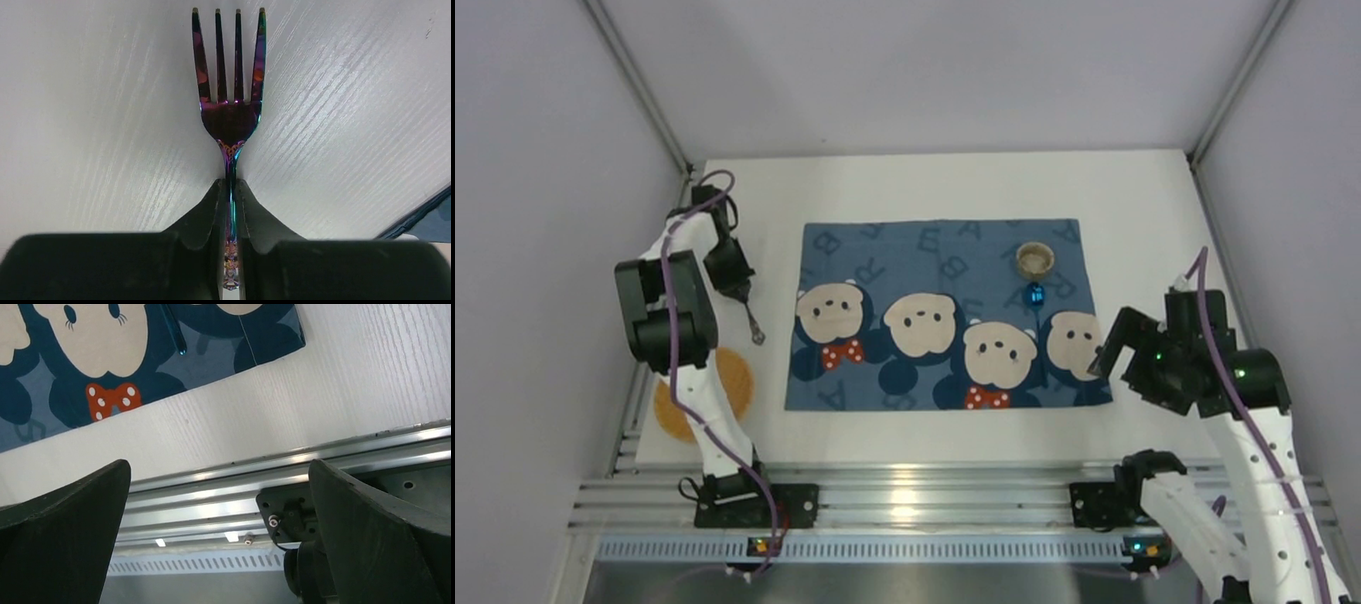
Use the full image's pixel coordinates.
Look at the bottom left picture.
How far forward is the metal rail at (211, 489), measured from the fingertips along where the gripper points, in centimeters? That'd be 8.7 cm.
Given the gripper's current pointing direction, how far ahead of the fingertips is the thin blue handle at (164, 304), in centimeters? Approximately 18.3 cm.
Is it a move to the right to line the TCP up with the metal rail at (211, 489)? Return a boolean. False
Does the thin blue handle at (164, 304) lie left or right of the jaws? It's left for the thin blue handle at (164, 304).
